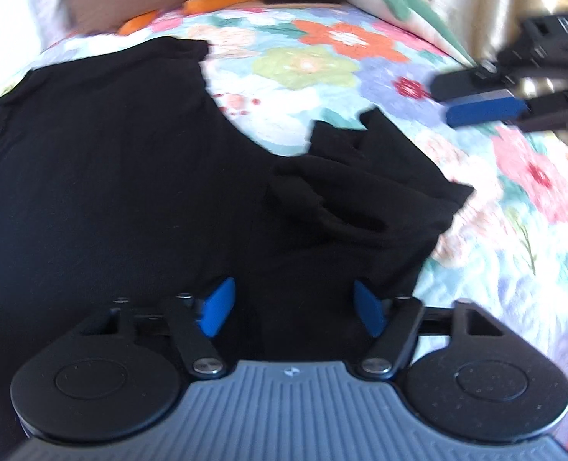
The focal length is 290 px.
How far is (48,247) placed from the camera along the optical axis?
14.2 cm

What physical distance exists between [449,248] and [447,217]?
1.23 inches

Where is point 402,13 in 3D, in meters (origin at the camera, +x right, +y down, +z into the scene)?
(0.213, -0.391, 0.376)

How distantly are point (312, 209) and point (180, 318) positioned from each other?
99 millimetres

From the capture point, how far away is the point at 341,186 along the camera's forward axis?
15.5 cm

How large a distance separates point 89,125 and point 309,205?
21.9cm

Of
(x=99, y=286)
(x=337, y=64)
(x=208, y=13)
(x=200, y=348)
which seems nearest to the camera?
(x=200, y=348)

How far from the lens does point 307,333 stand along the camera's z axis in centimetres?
13.8

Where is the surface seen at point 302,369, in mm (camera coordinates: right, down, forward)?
(4, 33, 63)

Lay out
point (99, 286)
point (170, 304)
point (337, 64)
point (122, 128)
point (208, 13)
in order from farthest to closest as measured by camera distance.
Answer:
1. point (208, 13)
2. point (337, 64)
3. point (122, 128)
4. point (99, 286)
5. point (170, 304)

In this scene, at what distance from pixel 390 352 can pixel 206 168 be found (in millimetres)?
166

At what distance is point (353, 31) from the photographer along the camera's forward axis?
38.8 cm

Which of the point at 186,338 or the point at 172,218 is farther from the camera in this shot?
the point at 172,218

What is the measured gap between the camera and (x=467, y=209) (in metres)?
0.198

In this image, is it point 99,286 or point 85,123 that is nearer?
point 99,286

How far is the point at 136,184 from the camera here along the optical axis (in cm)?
17.8

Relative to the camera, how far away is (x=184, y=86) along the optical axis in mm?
242

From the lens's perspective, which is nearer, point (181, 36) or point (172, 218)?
point (172, 218)

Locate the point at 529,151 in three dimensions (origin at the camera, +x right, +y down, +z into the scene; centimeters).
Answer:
(32.6, -10.0, 26.5)

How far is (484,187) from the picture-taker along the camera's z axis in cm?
21.5

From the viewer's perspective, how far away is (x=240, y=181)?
0.600ft

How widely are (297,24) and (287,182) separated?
37.0cm

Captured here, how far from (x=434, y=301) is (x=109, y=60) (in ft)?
1.381
